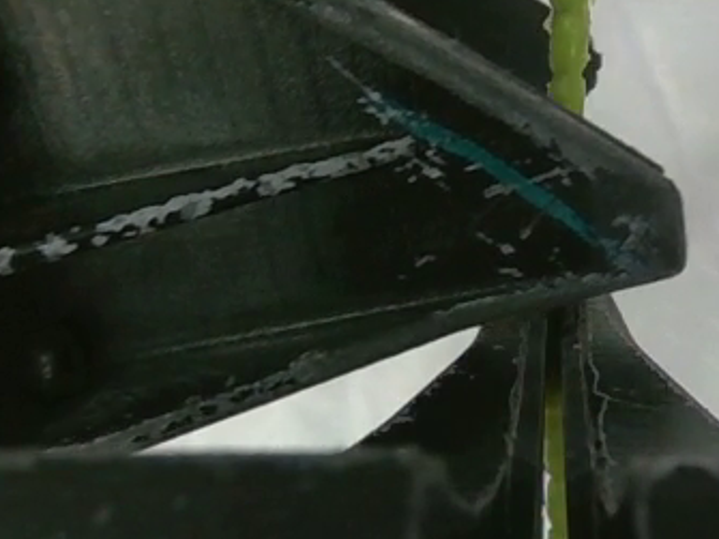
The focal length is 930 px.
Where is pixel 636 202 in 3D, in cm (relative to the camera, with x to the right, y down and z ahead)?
(3.3, -0.8, 10.6)

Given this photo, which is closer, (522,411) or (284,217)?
(522,411)

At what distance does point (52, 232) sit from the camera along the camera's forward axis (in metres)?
0.110

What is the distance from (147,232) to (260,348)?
0.72 inches

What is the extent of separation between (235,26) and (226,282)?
0.098ft

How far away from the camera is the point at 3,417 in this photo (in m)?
0.108

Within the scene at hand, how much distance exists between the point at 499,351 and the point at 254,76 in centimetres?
4.0

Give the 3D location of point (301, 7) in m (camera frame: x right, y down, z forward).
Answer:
(-0.006, -0.027, 0.097)

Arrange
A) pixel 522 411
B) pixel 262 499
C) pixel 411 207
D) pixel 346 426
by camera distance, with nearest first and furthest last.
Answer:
pixel 262 499
pixel 522 411
pixel 411 207
pixel 346 426

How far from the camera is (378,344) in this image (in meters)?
0.112

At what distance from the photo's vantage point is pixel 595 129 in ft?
0.338

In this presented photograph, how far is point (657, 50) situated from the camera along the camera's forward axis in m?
0.365

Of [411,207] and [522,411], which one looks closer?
[522,411]

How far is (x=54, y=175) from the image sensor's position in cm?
11.0

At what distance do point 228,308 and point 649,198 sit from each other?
0.051 metres

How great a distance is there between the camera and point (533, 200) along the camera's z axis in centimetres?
10.7

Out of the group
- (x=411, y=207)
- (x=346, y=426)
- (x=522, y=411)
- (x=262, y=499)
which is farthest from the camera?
(x=346, y=426)

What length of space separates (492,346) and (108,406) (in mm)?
44

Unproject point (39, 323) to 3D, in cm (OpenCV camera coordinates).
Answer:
(-3.4, 0.5, 11.2)

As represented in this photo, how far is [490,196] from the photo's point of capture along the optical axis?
0.352 feet

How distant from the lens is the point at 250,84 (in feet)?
0.339
